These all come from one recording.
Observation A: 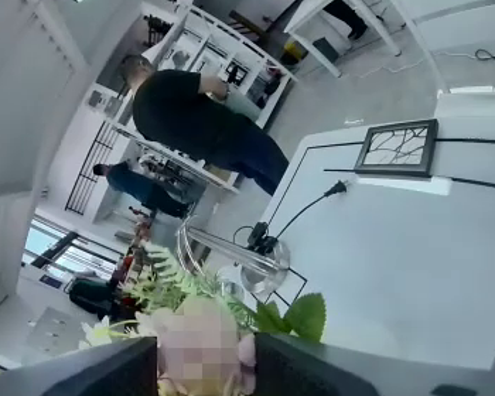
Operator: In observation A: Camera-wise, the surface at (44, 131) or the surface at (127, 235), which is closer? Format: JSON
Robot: {"answer": "surface at (44, 131)"}
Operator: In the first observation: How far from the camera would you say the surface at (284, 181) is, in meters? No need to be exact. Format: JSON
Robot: {"answer_m": 0.7}
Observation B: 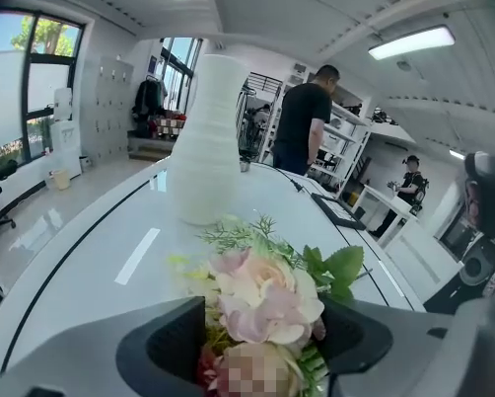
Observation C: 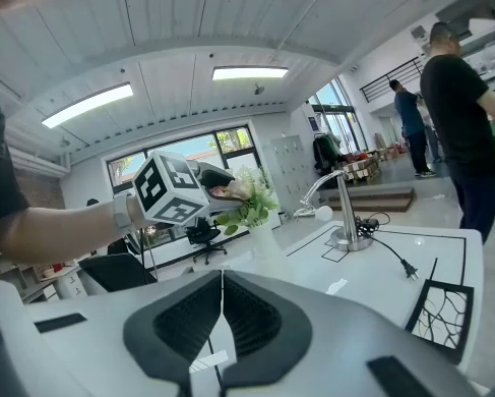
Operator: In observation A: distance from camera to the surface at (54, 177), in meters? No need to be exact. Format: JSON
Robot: {"answer_m": 4.4}
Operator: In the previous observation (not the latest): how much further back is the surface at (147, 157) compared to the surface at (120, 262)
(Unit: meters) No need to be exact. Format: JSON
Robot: {"answer_m": 2.6}
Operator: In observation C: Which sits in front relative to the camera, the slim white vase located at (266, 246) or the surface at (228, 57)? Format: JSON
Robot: {"answer": "slim white vase located at (266, 246)"}
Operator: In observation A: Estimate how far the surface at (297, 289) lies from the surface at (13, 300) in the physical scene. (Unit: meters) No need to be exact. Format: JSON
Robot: {"answer_m": 4.2}
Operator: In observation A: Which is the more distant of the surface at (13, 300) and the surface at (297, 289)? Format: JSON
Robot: {"answer": "surface at (13, 300)"}
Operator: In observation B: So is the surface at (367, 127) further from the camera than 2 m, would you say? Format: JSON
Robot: {"answer": true}
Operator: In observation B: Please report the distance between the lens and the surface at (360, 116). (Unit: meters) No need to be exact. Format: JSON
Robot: {"answer_m": 2.6}
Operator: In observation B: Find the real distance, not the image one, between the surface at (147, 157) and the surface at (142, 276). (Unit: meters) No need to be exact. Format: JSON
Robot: {"answer_m": 3.3}
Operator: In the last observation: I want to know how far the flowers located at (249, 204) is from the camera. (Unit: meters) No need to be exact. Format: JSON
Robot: {"answer_m": 0.3}
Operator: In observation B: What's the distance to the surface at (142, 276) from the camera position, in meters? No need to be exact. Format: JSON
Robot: {"answer_m": 0.1}
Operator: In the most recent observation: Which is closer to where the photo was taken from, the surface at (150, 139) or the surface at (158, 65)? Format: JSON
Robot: {"answer": "surface at (158, 65)"}
